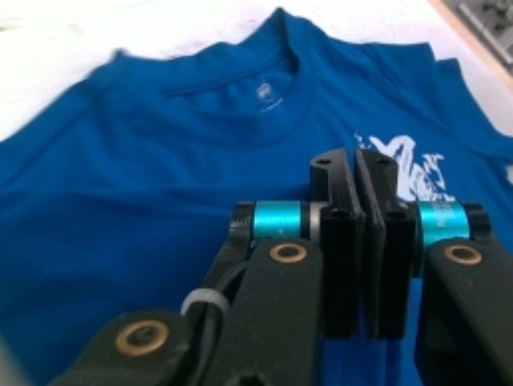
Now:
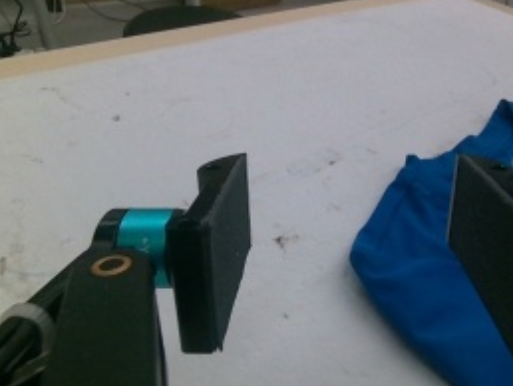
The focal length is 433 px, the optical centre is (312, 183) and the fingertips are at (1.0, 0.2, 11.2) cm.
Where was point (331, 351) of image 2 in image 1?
out of view
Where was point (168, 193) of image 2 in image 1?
out of view
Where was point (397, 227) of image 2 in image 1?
[60, 151]
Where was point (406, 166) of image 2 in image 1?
[110, 63]
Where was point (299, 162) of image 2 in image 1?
out of view
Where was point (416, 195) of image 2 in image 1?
[105, 110]
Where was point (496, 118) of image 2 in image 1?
[266, 28]
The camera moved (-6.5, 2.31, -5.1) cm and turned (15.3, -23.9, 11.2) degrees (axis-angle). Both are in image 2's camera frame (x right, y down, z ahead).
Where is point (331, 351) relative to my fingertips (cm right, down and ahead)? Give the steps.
Same point in image 1: out of view, so can't triangulate
Estimated depth ≈ 18.1 cm
Right of the camera = (x − centre x) × depth / focal length = (331 − 312) × 18.1 / 433 = 0.8 cm
Down from the camera = (y − centre y) × depth / focal length = (351 − 183) × 18.1 / 433 = 7.0 cm
From the fingertips = (right, down, depth) − fingertips = (0.8, 7.0, 18.1) − (1.0, 0.2, 11.2) = (-0.2, 6.8, 6.9) cm
If I closed now, would that point be between the fingertips? no
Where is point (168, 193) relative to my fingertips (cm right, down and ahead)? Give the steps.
Same point in image 1: out of view, so can't triangulate
Estimated depth ≈ 24.3 cm
Right of the camera = (x − centre x) × depth / focal length = (168 − 312) × 24.3 / 433 = -8.1 cm
Down from the camera = (y − centre y) × depth / focal length = (193 − 183) × 24.3 / 433 = 0.6 cm
From the fingertips = (right, down, depth) − fingertips = (-8.1, 0.6, 24.3) − (1.0, 0.2, 11.2) = (-9.1, 0.4, 13.1) cm
If I closed now, would that point be between the fingertips? no
